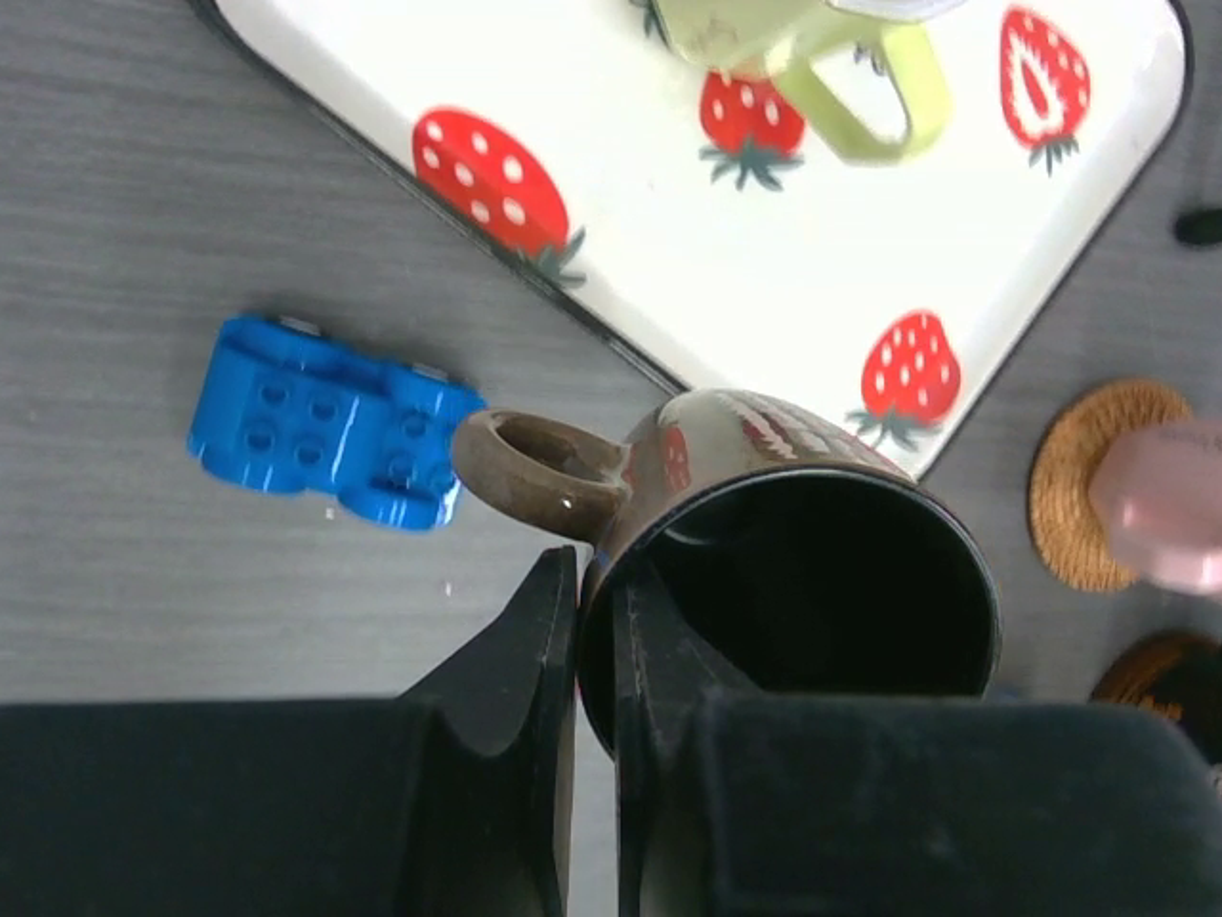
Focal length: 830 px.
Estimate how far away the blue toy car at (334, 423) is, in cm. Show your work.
Actual size: about 5.0 cm
Opposite edges: (314, 491), (356, 352)
Apparent size = sqrt((356 - 314)^2 + (491 - 352)^2) = 145 px
Distance = focal length * actual size / apparent size = 830 * 5.0 / 145 = 28.6 cm
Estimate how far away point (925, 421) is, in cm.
36.9
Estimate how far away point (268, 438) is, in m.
0.272
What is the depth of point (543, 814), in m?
0.081
